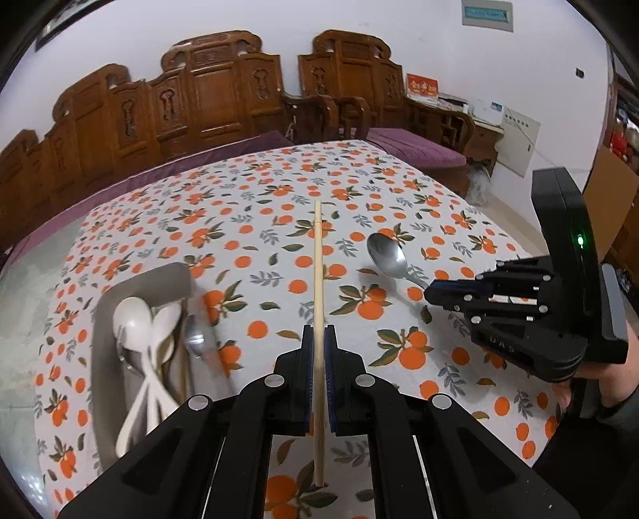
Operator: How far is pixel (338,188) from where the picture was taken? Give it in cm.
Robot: 44.0 cm.
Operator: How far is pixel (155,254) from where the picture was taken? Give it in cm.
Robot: 31.0 cm.
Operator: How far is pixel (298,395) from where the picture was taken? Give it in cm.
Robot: 7.3 cm.
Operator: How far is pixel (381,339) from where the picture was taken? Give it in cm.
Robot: 22.8 cm.
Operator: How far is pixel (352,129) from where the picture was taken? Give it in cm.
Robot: 88.8 cm.
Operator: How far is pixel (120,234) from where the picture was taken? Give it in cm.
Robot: 35.3 cm.
